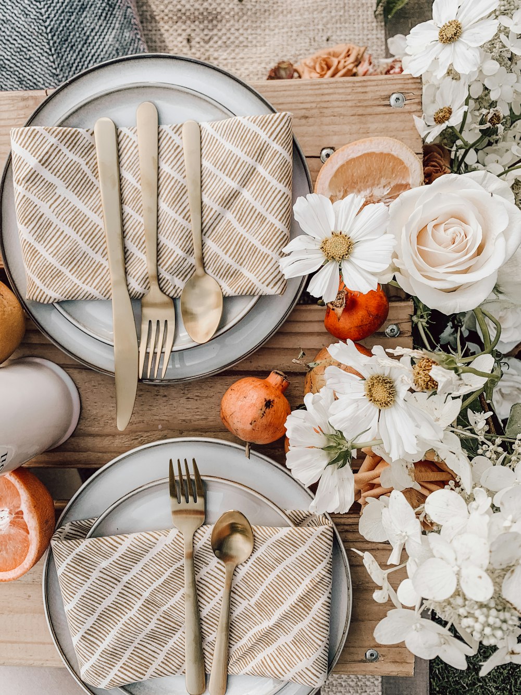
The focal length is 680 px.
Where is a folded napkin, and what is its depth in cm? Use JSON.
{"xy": [226, 209], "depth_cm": 52.2}
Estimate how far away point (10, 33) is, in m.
0.696
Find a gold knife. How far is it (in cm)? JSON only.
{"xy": [116, 270], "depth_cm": 52.6}
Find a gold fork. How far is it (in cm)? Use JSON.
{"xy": [155, 297], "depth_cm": 53.1}
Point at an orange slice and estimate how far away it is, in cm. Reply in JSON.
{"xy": [370, 170], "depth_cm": 51.9}
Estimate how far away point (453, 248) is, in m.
0.389
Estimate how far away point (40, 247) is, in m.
0.523
